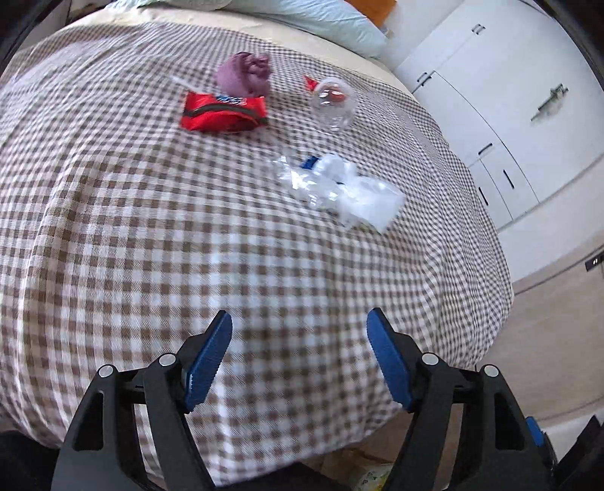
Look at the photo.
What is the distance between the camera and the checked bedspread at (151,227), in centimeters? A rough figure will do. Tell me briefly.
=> Seen from the camera, the checked bedspread at (151,227) lies at a depth of 12 cm.
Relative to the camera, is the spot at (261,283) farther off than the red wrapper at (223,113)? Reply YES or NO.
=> NO
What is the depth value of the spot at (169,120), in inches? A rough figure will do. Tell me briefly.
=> The spot at (169,120) appears at a camera distance of 7 in.
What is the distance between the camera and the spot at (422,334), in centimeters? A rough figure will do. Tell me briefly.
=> Looking through the camera, the spot at (422,334) is about 21 cm away.
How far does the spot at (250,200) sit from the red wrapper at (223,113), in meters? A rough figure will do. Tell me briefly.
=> The distance of the red wrapper at (223,113) from the spot at (250,200) is about 0.10 m.
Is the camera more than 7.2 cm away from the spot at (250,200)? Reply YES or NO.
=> YES
